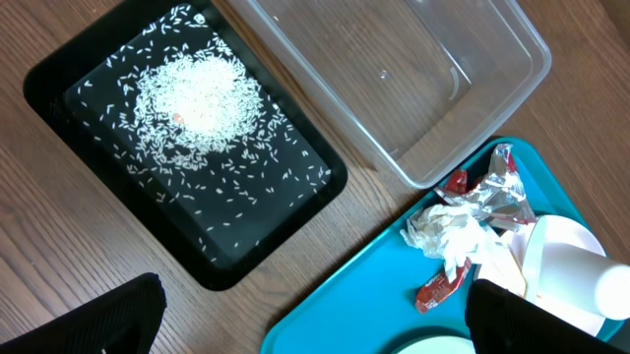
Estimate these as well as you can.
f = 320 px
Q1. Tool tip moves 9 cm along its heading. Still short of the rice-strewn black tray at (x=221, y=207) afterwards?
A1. yep

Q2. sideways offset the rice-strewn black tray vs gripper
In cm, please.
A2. left 10.2 cm

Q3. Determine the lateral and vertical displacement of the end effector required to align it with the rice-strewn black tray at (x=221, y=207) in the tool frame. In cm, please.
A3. left 10.2 cm, down 11.0 cm

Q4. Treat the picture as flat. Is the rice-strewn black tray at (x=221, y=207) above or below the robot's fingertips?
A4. above

